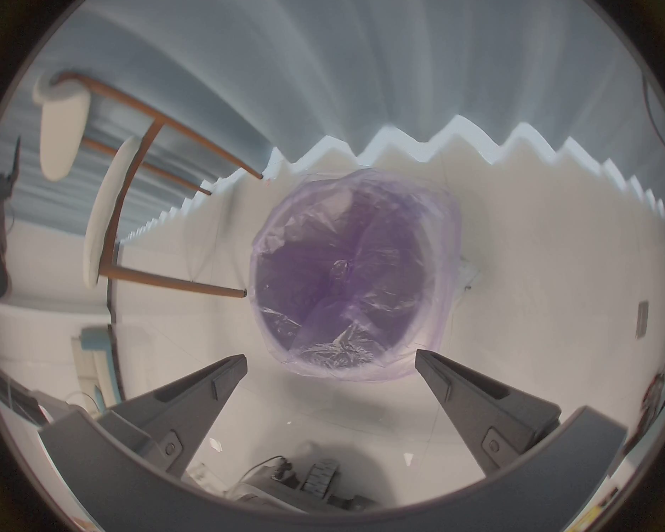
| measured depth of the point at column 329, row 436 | 15 inches |
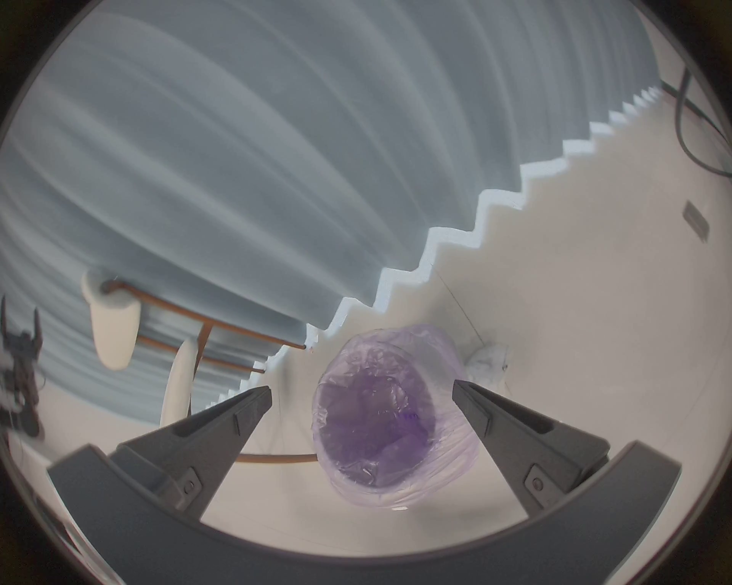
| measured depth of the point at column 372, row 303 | 24 inches |
